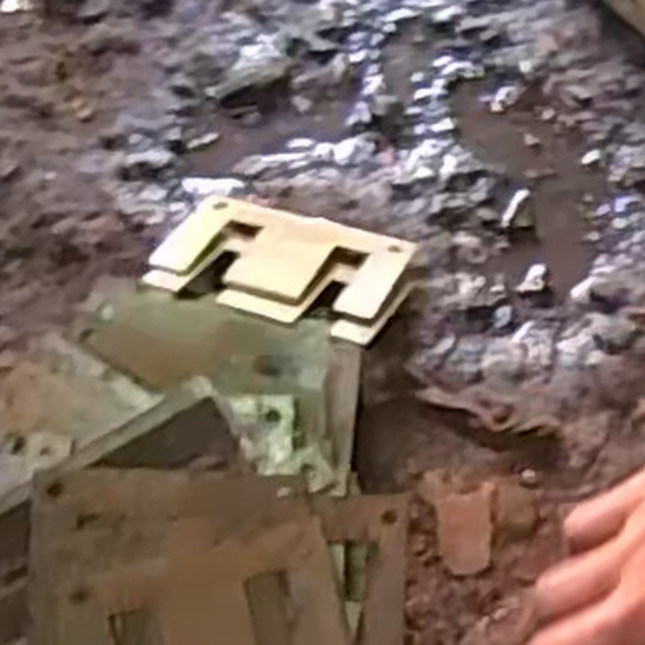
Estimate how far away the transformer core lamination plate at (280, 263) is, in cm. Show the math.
Endpoints: (166, 235), (403, 299)
Physical span ≈ 12.1 cm
Span in the image = √((403 - 166)² + (299 - 235)²) = 245 px
Focal length ≈ 1260 px
Distance from the camera = focal length · physical span / span in the image = 1260 · 12.1 / 245 = 62.2 cm
